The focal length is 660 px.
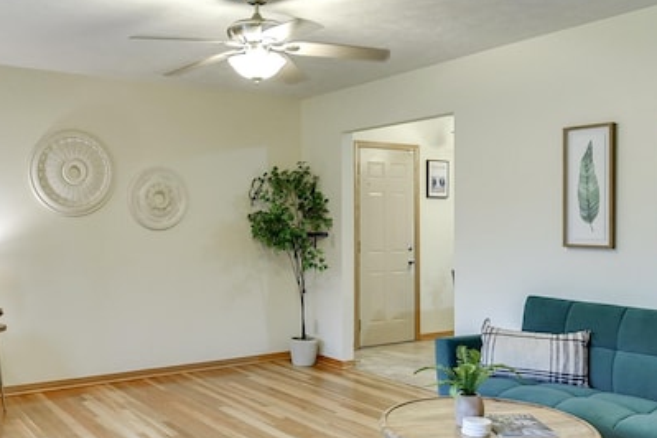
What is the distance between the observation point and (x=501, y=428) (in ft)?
8.96

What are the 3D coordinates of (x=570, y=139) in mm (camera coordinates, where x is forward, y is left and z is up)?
(4463, -1588, 526)

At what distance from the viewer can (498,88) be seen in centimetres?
492

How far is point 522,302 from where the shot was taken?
4.73 meters

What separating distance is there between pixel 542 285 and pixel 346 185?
2.39 m

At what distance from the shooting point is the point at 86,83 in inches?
218

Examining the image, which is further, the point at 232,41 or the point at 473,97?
the point at 473,97

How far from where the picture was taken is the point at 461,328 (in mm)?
5133

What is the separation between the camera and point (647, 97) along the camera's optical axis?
407cm

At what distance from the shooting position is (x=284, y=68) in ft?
12.0

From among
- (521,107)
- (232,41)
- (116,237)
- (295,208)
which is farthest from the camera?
(295,208)

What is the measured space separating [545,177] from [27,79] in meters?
4.08

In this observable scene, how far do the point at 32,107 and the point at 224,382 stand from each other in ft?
9.26

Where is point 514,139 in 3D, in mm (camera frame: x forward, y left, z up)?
(4802, -1320, 569)

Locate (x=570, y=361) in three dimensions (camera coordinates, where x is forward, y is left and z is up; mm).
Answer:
(3933, -1403, -829)

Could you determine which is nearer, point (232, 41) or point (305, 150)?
point (232, 41)

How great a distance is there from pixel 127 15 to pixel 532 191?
2.93 metres

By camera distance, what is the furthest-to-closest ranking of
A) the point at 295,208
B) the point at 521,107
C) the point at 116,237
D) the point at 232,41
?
the point at 295,208
the point at 116,237
the point at 521,107
the point at 232,41

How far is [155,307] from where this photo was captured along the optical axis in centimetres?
588

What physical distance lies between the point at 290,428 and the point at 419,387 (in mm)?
1469

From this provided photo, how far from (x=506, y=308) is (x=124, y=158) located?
3428 mm

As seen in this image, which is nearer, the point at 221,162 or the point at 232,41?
the point at 232,41

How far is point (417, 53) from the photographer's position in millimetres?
5017
